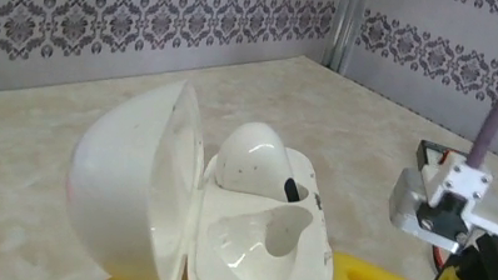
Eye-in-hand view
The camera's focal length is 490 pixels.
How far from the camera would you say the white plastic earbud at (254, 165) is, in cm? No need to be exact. 8 cm
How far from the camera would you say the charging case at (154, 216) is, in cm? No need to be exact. 6 cm
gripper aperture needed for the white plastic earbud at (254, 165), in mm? 13 mm
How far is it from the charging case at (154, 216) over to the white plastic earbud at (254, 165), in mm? 25 mm
